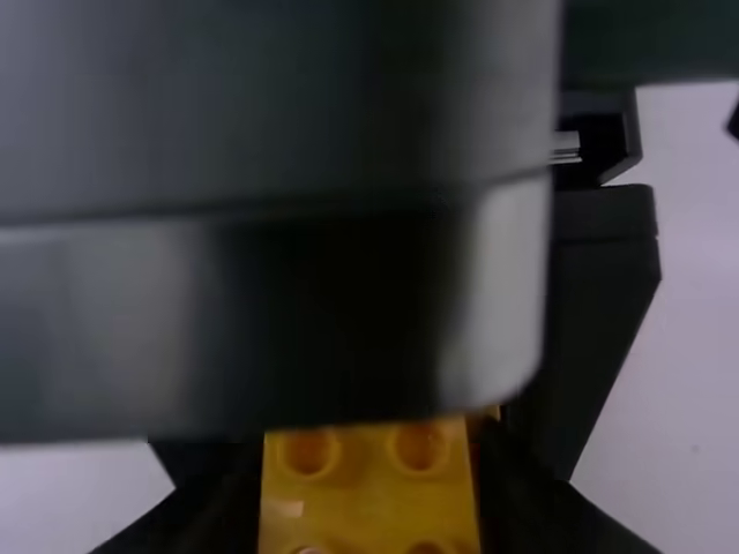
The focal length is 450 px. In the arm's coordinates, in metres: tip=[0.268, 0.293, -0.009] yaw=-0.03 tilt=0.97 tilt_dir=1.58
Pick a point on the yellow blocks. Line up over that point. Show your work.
Yellow blocks: pixel (370, 489)
Spot straight below the gripper: (374, 448)
Error right in the image ≈ 0.000 m
Error up in the image ≈ -0.010 m
Image right, in the arm's axes = (cos(yaw), sin(yaw)) = (cos(-0.03), sin(-0.03)) = (1.000, -0.030)
Image up, in the arm's axes = (-sin(yaw), cos(yaw)) = (0.030, 1.000)
Move = error right × image right + error up × image up = 0.000 × (1.000, -0.030) + (-0.010) × (0.030, 1.000) = (0.000, -0.010) m
Goal = tip + move = (0.268, 0.293) + (0.000, -0.010) = (0.268, 0.283) m
Distance to move = √(0.000² + (-0.010)²) = 0.010 m
Lined up before the move (within 0.02 m)? 0.010 < 0.02, so yes
